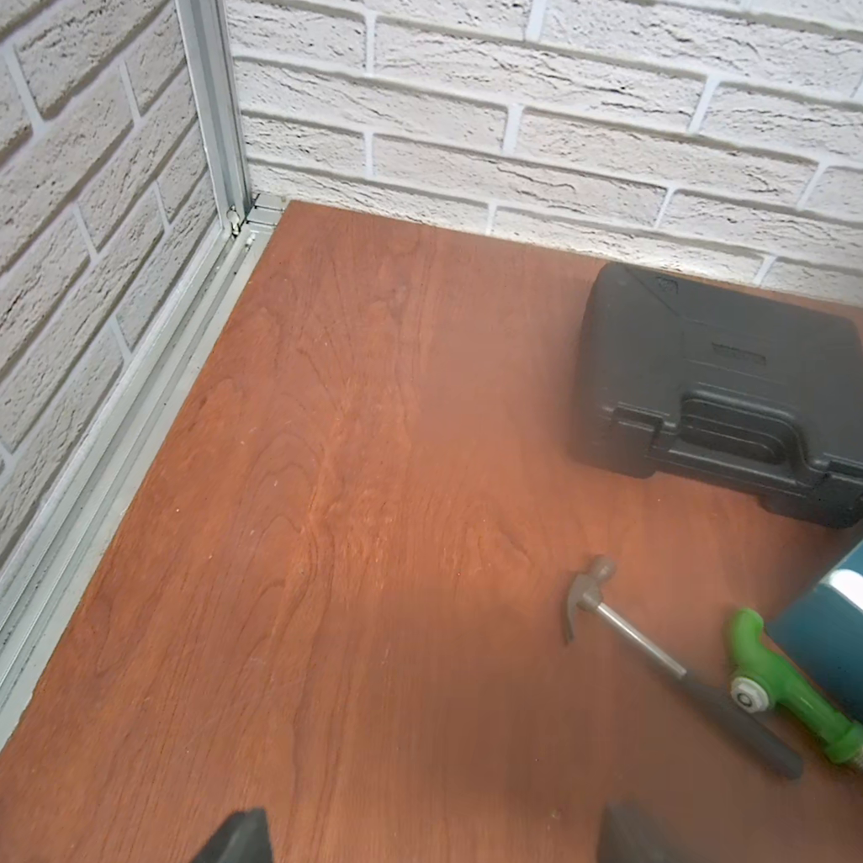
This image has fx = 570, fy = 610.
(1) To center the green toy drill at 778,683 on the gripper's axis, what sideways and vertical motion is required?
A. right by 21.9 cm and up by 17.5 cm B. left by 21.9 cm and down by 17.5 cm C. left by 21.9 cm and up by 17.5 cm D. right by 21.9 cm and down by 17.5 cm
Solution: D
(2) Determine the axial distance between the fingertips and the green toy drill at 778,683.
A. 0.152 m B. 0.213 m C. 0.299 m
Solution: B
